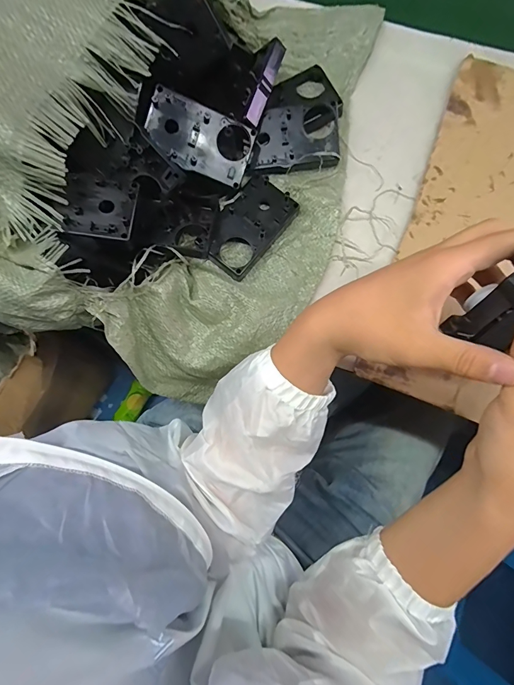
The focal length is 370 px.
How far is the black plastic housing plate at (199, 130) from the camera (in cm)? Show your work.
Opposite edges: (147, 113), (248, 160)
Actual span: about 10.6 cm
Apparent span = sqrt((248 - 147)^2 + (160 - 113)^2) = 111 px
Depth = focal length * actual span / apparent span = 370 * 10.6 / 111 = 35.3 cm
